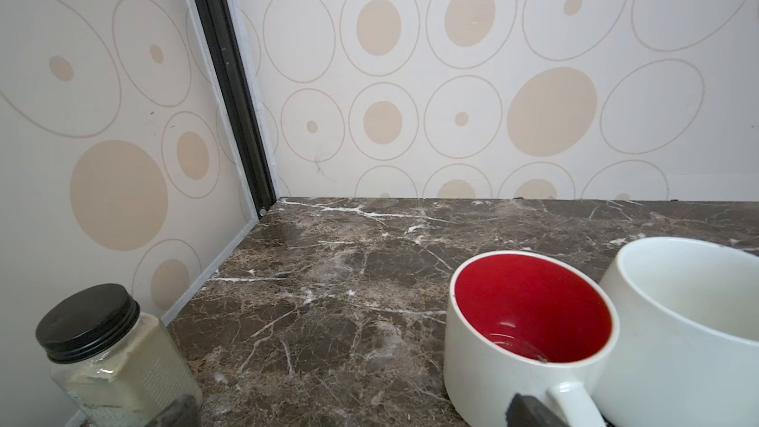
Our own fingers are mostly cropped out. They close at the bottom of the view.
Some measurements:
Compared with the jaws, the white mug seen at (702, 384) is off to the right.
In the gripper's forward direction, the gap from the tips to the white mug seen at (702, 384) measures 4.0 centimetres.
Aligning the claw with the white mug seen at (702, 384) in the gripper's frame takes 16.6 centimetres right and 3.7 centimetres down.
